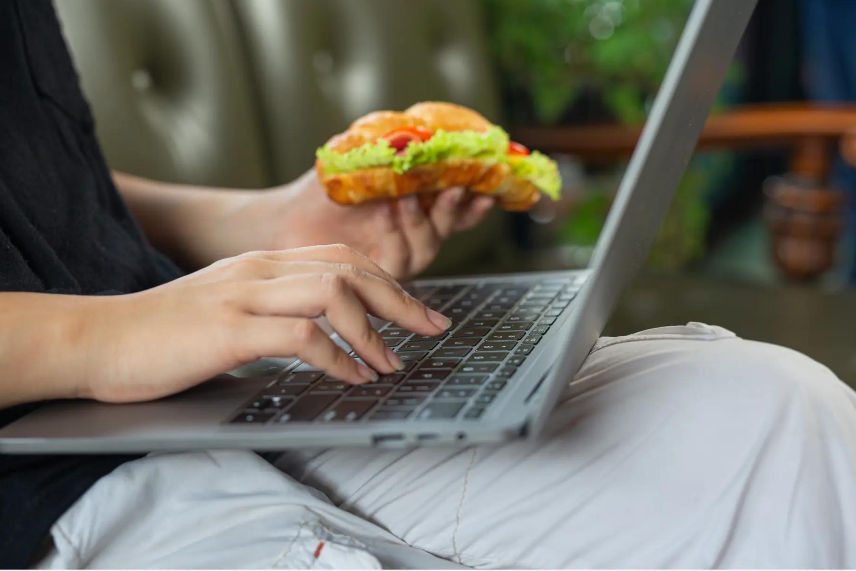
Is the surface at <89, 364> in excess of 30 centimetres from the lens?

yep

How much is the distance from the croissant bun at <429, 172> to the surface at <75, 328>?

roughly 29.6 centimetres

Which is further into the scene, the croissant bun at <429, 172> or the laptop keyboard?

the croissant bun

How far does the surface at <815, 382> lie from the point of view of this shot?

roughly 63.3 centimetres

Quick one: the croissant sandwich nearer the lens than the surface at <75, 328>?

nope

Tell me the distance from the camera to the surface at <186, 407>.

roughly 58.8 centimetres

